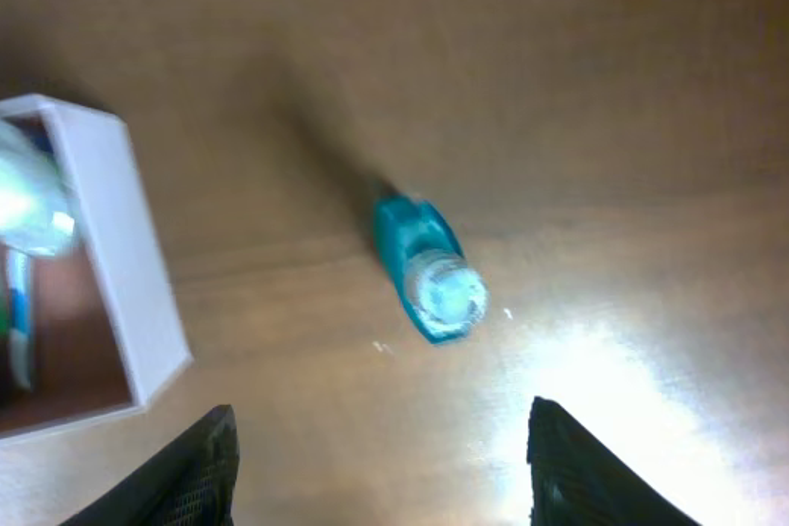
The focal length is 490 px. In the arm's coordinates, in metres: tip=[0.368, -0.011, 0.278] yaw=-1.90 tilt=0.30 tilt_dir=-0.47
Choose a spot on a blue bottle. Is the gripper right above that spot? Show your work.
Blue bottle: pixel (439, 284)
Where the gripper would land: (352, 248)
Gap right in the picture ≈ 0.036 m
Gap up in the picture ≈ 0.006 m (measured in the arm's xy plane; from this camera angle, the point appears below the landing spot)
Picture right, in the arm's axes = (cos(yaw), sin(yaw)) = (cos(-1.90), sin(-1.90)) = (-0.323, -0.946)
Picture up, in the arm's axes = (-sin(yaw), cos(yaw)) = (0.946, -0.323)
Move = gap right × picture right + gap up × picture up = 0.036 × (-0.323, -0.946) + 0.006 × (0.946, -0.323) = (-0.006, -0.036) m
New position = tip + move = (0.368, -0.011) + (-0.006, -0.036) = (0.362, -0.047) m
Distance to move = √((-0.006)² + (-0.036)²) = 0.036 m
Lined up (within 0.02 m)? 0.036 ≥ 0.02, so no
